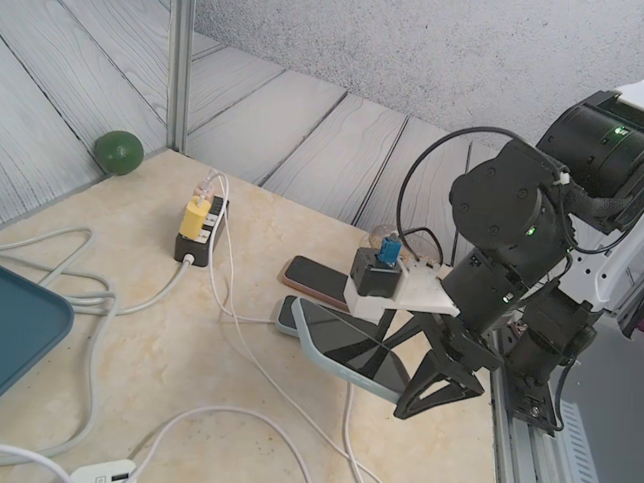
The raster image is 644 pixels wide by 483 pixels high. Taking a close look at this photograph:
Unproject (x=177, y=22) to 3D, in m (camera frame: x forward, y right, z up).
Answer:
(0.788, -0.255, 0.358)

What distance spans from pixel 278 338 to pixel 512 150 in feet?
1.126

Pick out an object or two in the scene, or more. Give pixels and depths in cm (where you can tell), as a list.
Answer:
- thin white charging cable [349,437]
- beige marble-look tabletop [170,360]: 44.5 cm

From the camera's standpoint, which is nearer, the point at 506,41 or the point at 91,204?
the point at 91,204

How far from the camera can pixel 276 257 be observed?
0.648 meters

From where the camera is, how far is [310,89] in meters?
0.894

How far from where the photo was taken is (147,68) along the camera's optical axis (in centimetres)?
80.1

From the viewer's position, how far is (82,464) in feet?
1.116

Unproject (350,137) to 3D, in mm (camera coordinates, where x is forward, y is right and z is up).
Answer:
(881, 61, 193)

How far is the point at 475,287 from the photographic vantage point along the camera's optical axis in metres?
0.323

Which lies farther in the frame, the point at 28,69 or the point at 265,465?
the point at 28,69

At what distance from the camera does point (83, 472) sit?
0.327m

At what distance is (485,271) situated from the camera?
1.054 feet

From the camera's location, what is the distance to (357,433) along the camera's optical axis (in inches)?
17.09

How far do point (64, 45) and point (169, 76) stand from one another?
0.200 m

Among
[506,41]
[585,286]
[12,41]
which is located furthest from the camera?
[506,41]

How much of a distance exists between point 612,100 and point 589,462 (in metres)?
0.405

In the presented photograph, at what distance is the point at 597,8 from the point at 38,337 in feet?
2.940
